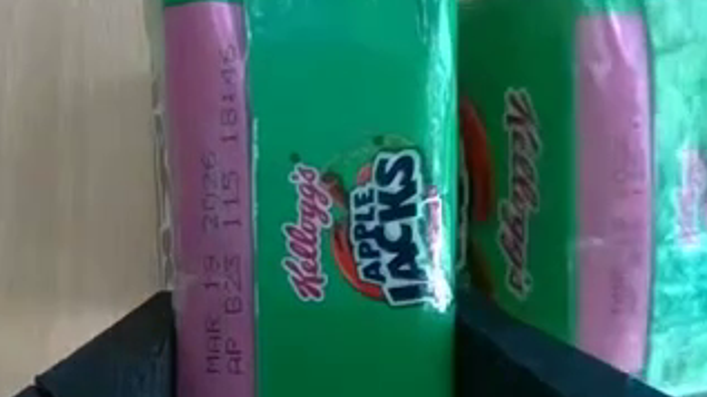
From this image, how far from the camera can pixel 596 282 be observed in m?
0.115

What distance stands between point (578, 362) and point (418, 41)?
0.138 feet

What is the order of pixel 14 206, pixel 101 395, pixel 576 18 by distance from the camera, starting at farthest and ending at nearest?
pixel 14 206, pixel 576 18, pixel 101 395

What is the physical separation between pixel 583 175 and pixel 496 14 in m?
0.030

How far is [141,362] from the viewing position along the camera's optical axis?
0.079 m

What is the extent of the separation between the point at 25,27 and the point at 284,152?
0.131 meters

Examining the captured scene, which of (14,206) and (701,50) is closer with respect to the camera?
(701,50)

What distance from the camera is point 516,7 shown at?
0.389 ft

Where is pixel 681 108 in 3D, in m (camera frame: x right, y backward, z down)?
(0.049, -0.117, -0.014)

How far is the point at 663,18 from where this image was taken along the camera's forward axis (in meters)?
0.117

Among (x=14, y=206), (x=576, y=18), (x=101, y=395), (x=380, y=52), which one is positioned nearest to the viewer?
(x=101, y=395)

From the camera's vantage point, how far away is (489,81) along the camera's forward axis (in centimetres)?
12.6

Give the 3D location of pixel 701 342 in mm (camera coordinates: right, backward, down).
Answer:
(54, -122, 23)

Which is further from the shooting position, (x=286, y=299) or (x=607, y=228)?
(x=607, y=228)

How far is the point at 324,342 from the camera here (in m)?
0.090

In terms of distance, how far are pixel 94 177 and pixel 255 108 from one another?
0.405 feet

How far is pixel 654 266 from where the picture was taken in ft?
0.385

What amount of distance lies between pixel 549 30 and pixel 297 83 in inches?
1.77

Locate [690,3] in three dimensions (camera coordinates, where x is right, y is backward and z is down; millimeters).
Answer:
(51, -119, -30)

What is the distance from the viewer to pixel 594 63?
111 mm

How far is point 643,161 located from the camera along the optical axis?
115mm
